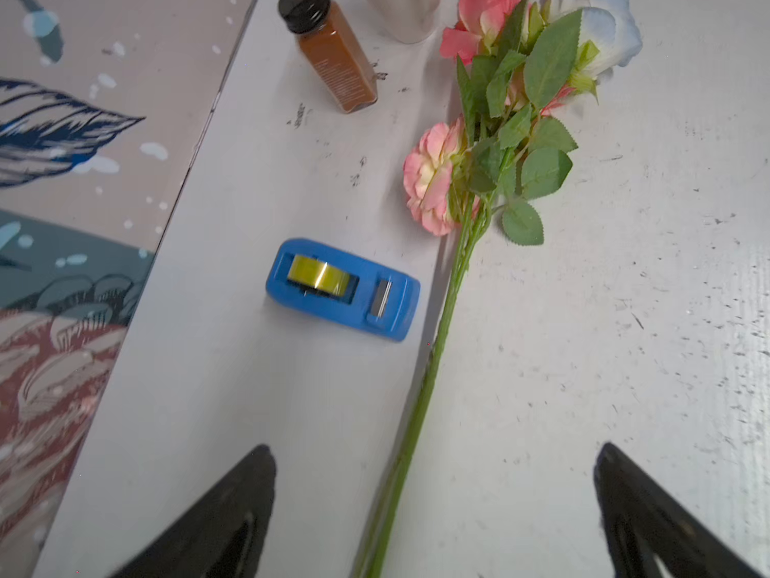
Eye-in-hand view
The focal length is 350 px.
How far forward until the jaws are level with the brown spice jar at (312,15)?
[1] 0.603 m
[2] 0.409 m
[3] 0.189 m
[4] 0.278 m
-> [4]
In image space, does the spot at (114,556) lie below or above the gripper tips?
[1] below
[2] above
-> [1]
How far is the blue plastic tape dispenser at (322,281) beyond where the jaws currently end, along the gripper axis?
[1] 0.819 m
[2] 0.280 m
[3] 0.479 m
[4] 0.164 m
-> [4]
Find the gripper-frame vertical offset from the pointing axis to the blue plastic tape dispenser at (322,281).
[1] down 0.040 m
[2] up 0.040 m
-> [1]
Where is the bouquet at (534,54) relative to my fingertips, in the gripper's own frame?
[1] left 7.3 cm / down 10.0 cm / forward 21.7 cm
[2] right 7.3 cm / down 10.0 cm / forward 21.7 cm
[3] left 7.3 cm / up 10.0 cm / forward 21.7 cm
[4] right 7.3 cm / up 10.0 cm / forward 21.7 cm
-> [4]
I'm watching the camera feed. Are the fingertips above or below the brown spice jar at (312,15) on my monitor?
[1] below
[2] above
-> [1]
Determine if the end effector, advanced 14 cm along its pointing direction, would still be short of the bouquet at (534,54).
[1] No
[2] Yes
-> [2]
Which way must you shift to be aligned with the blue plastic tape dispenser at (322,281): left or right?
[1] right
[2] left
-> [2]
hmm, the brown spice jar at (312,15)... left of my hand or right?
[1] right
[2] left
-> [2]
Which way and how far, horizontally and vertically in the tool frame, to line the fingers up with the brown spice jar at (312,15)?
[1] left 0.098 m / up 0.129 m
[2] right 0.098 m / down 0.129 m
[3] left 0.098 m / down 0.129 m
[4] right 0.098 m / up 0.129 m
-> [1]
